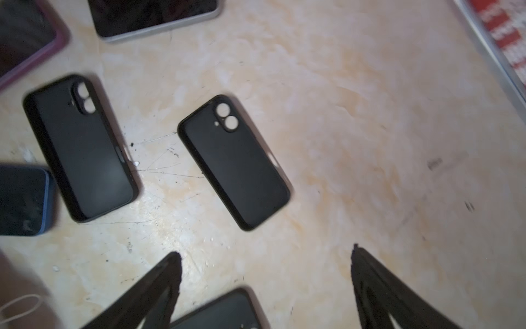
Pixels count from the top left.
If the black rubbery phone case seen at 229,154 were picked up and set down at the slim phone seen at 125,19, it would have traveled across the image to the left.
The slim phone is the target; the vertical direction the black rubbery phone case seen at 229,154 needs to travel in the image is up.
